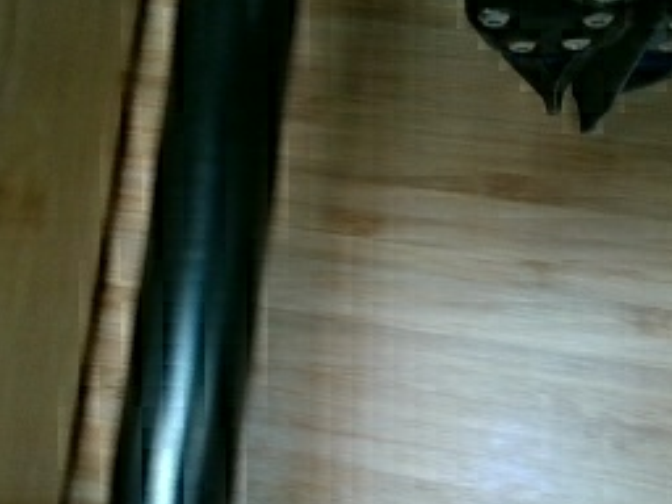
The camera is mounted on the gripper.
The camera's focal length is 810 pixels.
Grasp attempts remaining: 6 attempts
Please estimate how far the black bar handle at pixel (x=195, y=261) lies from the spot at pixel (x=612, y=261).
109 millimeters
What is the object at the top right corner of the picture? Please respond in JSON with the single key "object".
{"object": "black gripper jaws with metal screws"}
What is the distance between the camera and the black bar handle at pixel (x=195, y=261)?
145 millimeters
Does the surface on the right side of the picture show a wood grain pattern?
Yes, it does.
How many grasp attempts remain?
6 attempts
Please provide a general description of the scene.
The photo is a close, slightly blurry view of light brown wood-grained surfaces. A glossy, dark, bar-like object runs from the top to the bottom on the left side, and part of a dark gripper is visible at the upper right.
